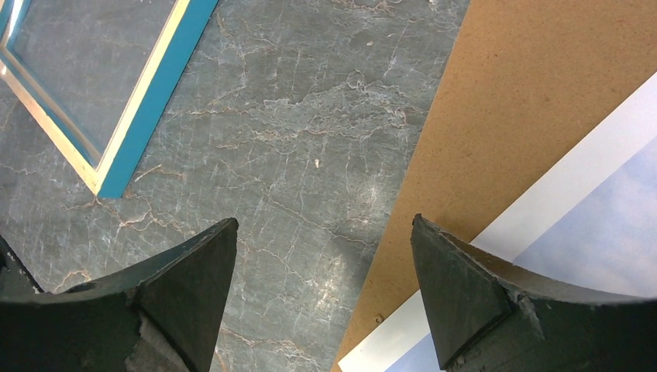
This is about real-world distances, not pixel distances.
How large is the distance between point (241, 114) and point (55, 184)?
9.58 inches

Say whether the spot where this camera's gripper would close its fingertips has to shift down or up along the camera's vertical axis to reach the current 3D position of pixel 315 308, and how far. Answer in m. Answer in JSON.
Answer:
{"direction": "down", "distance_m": 0.051}

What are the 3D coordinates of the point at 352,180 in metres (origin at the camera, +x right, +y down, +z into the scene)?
(0.014, -0.003, 0.186)

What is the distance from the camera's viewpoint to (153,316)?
77 mm

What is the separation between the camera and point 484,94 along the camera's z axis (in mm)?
155

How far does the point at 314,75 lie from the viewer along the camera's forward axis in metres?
0.20

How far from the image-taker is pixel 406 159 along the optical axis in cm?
17.4

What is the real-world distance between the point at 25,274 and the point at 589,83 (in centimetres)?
48.1

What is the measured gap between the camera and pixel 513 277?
8.1 cm

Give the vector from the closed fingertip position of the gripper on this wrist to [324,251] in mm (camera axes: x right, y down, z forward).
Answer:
(0, 19, 40)

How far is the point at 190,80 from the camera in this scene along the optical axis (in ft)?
0.84

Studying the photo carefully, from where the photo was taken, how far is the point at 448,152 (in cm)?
16.0

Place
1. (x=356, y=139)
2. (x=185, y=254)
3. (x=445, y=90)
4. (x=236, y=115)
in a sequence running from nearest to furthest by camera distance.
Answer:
(x=185, y=254)
(x=445, y=90)
(x=356, y=139)
(x=236, y=115)

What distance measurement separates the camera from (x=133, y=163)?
0.27m

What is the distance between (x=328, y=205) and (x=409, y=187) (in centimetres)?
4.8

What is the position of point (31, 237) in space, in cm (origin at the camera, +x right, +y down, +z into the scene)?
(-30.6, 5.2, 34.4)

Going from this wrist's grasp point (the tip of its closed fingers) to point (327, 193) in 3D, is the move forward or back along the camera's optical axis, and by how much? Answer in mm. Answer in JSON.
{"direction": "forward", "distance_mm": 43}

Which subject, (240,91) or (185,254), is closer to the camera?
(185,254)

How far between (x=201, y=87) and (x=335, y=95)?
0.373ft

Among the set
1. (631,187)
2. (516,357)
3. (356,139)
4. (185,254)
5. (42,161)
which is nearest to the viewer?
(516,357)

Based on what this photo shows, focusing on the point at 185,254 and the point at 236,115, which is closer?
the point at 185,254

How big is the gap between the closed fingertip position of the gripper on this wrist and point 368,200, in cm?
4.0

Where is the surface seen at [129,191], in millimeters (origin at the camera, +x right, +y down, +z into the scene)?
(-164, 3, 277)

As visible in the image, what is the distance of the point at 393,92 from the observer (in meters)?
0.18

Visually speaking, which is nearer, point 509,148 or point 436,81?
point 509,148

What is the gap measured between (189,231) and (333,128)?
0.13 metres

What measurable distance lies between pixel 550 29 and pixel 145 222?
0.936 feet
